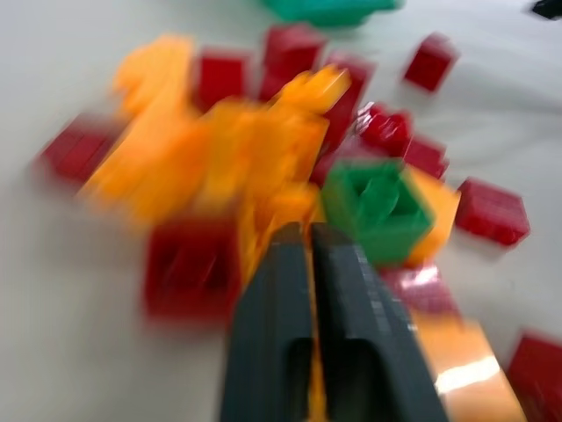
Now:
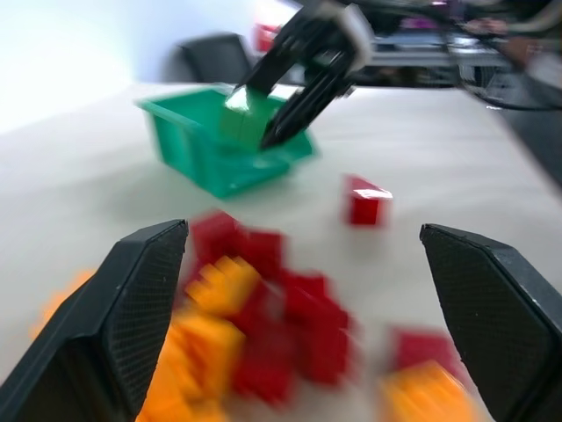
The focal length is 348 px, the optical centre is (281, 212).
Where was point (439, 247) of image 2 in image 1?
on the gripper
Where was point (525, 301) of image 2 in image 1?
on the gripper
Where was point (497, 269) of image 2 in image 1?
on the gripper
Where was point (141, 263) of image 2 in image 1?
on the gripper
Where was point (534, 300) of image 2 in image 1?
on the gripper
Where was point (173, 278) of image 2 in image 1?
on the gripper
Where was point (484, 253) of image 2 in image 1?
on the gripper
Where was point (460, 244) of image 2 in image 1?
on the gripper
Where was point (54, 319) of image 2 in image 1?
on the gripper
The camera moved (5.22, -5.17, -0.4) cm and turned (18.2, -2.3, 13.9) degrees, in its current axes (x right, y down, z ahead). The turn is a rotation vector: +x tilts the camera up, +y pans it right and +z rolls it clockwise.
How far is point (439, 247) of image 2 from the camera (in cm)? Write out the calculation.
In image 1: it moves with the camera, so can't triangulate
Depth ≈ 9.3 cm
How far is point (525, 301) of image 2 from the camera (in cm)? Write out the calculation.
In image 1: it moves with the camera, so can't triangulate
Depth ≈ 6.2 cm
